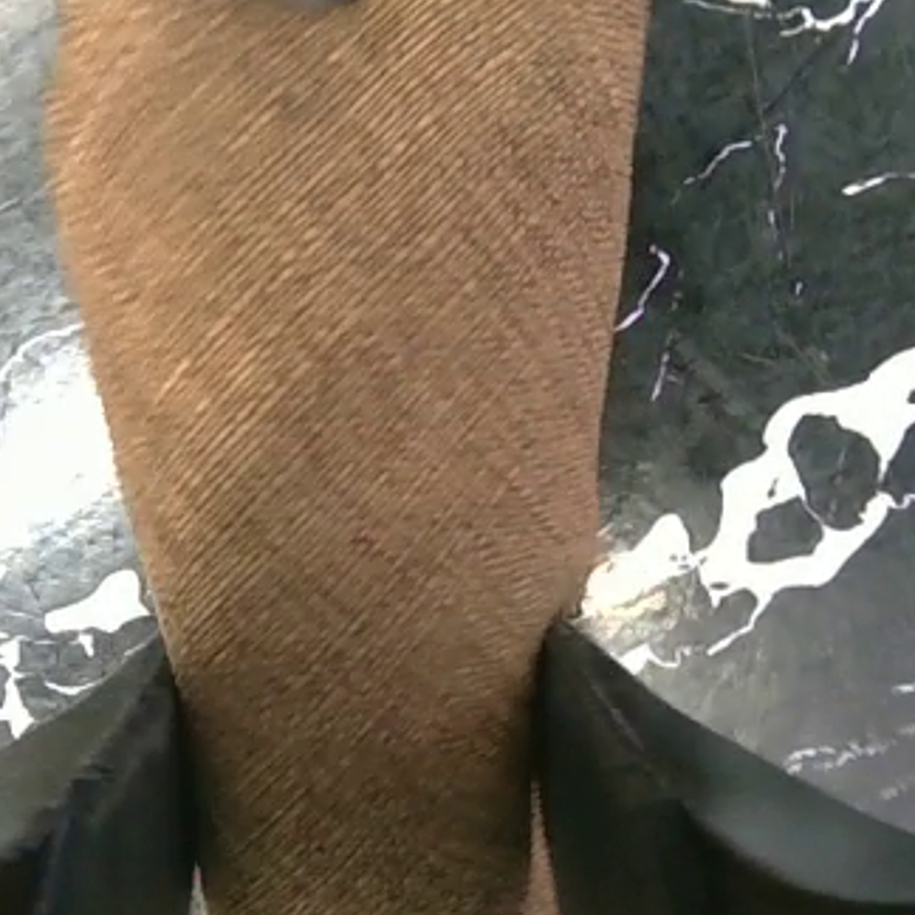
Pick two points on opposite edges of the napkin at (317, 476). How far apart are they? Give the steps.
Physical span ≈ 5.4 cm
Endpoints: (116, 466), (598, 490)
Apparent span = √((598 − 116)² + (490 − 466)²) = 483 px
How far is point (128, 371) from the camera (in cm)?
11.3
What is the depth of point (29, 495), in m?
0.144
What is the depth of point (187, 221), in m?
0.107
